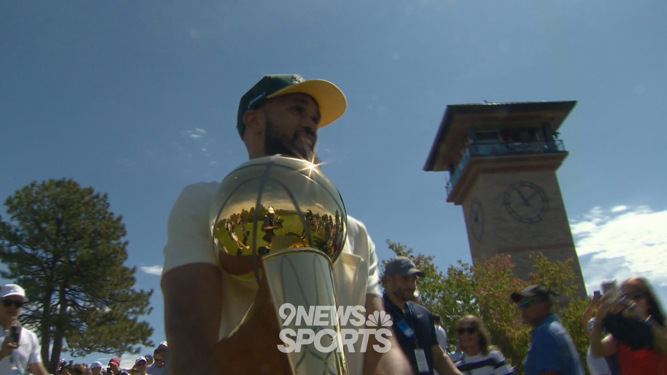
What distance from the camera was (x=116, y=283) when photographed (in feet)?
71.5

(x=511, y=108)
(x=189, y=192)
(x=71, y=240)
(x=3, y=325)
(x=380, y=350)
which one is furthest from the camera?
(x=511, y=108)

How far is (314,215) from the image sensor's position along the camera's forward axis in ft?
2.43

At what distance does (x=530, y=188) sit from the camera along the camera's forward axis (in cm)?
2508

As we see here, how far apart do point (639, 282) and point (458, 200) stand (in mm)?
25927

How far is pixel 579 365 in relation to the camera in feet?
10.3

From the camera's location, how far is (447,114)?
84.6ft

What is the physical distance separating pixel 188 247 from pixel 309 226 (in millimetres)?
215

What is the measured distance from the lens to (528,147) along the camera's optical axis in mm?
25531

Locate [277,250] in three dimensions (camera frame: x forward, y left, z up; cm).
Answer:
(70, 8, -9)

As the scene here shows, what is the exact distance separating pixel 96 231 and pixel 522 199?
21.4 metres

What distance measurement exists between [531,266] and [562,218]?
3533 mm

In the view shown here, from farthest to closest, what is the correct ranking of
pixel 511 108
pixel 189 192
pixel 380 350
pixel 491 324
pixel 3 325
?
1. pixel 511 108
2. pixel 491 324
3. pixel 3 325
4. pixel 380 350
5. pixel 189 192

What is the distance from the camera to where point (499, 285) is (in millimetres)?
18000

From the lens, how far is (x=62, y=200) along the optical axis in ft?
73.2

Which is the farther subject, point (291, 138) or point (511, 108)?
point (511, 108)

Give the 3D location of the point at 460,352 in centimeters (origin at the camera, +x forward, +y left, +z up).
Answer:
(625, -169, -220)

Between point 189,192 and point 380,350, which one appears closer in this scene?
point 189,192

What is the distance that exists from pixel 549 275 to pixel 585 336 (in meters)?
3.75

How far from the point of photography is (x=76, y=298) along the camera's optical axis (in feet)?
68.5

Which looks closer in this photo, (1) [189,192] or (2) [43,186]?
(1) [189,192]

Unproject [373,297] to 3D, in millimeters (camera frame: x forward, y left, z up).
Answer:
(1134, -96, -266)

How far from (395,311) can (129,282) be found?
71.4ft
